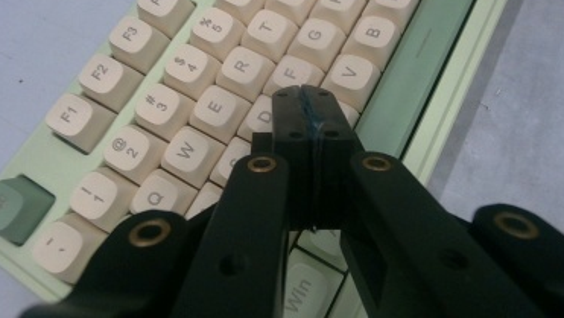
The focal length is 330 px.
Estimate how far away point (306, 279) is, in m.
0.097
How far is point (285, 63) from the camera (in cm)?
12.2
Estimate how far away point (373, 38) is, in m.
0.121
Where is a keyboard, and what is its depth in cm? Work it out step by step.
Location: (212, 67)
Edges: (13, 159), (504, 2)
Size in the image = sqrt((504 - 13)^2 + (159 - 2)^2) = 515 px
Physical size ≈ 20.2 cm
Depth = focal length * physical size / size in the image = 330 * 20.2 / 515 = 12.9 cm
